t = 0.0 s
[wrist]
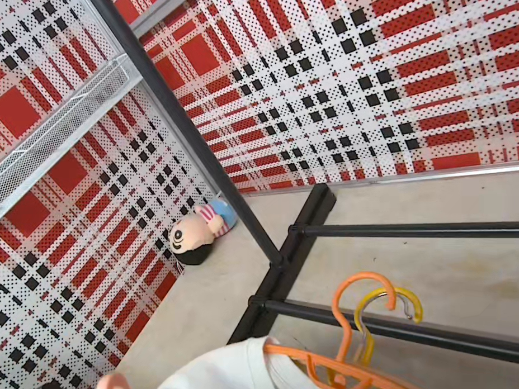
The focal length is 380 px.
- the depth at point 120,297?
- about 80.2 centimeters
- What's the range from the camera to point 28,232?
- about 65.8 centimeters
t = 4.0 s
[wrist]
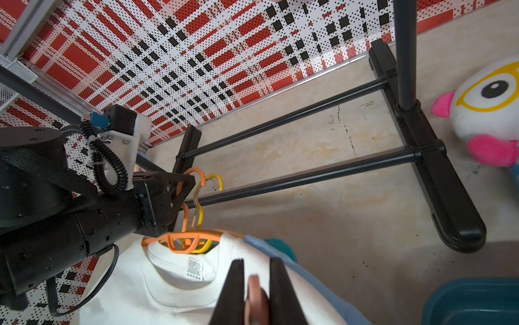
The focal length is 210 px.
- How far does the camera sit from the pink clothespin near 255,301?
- about 7.3 centimeters
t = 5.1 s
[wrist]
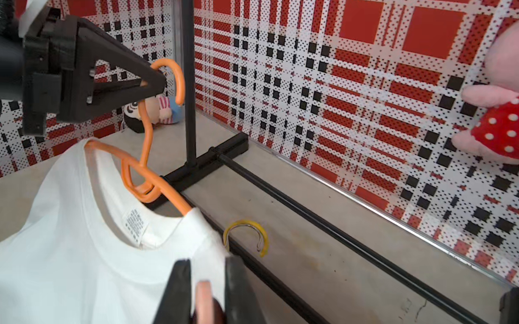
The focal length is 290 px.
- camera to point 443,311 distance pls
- about 52.2 centimeters
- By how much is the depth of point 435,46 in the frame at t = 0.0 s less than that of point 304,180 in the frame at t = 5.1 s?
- 9.9 centimeters
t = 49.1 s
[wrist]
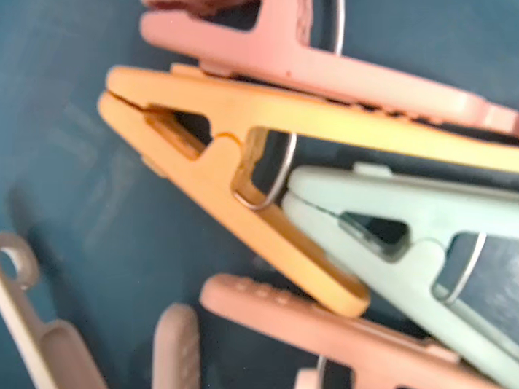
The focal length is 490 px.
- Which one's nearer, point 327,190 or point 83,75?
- point 327,190
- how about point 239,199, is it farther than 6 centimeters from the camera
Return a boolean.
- true
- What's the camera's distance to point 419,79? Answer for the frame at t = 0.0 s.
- about 66.4 centimeters
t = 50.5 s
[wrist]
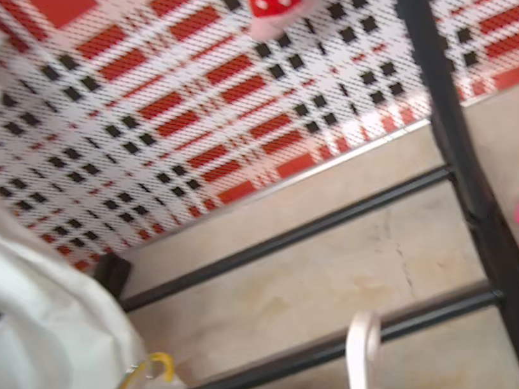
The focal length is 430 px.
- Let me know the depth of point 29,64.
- about 63.7 centimeters
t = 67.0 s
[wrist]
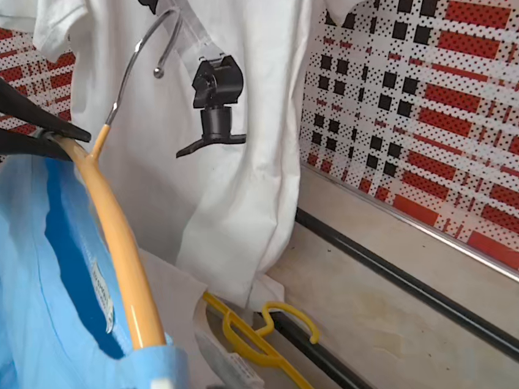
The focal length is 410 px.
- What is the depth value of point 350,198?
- about 72.2 centimeters
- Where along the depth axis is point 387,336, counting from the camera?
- about 51.5 centimeters
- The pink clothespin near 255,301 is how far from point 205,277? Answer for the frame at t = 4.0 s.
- about 22.5 centimeters
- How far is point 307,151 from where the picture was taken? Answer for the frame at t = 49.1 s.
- about 9.3 centimeters
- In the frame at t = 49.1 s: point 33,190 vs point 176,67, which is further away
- point 33,190
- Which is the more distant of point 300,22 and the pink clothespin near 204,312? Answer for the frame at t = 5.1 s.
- point 300,22
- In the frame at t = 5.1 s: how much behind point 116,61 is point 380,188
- about 51.0 centimeters
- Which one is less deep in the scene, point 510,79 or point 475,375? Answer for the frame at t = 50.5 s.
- point 475,375
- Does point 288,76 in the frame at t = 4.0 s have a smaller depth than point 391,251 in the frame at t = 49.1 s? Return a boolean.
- false
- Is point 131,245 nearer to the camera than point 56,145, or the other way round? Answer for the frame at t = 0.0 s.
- point 56,145
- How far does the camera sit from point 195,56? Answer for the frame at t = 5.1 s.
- about 87.5 centimeters
